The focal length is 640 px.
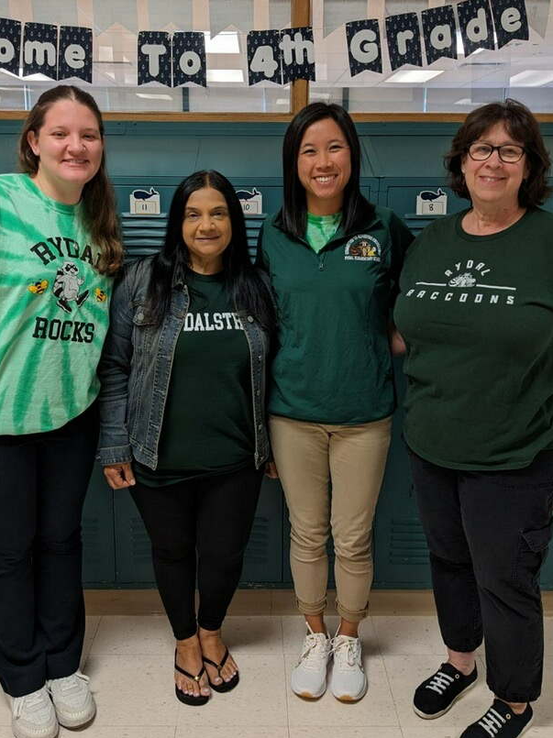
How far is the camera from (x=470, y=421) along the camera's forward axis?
1.60m

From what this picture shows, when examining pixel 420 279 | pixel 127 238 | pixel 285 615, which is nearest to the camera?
pixel 420 279

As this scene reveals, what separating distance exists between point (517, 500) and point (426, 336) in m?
0.46

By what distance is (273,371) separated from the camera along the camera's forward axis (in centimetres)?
186

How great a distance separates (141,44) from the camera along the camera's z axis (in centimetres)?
212

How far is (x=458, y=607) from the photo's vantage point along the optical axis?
191 cm

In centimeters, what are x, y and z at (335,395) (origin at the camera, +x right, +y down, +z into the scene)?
(16, 7, 178)

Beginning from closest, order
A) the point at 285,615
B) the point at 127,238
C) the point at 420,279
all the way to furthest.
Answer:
the point at 420,279
the point at 127,238
the point at 285,615

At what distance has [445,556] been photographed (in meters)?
1.84

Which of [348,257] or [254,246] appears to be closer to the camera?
[348,257]

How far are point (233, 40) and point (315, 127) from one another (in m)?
0.87

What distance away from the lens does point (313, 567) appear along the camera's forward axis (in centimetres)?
200

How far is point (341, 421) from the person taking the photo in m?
1.81

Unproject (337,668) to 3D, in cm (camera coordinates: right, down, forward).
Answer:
(19, 92, 204)

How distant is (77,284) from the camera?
5.44 ft

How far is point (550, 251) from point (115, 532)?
167cm

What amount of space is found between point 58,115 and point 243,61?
993 mm

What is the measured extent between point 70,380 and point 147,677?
103 centimetres

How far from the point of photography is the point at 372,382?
180 cm

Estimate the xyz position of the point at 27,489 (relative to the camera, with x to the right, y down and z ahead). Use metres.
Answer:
(-0.67, 0.32, 1.71)

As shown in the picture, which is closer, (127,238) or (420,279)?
(420,279)

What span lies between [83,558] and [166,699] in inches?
22.6

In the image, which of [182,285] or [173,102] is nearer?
[182,285]
